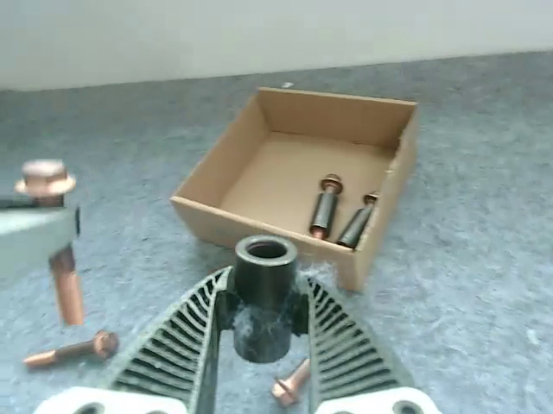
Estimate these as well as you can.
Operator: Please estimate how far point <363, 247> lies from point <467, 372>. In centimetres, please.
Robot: ~9.5 cm
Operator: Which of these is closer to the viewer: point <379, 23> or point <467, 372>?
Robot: Point <467, 372>
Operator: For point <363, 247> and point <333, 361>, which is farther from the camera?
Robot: Point <363, 247>
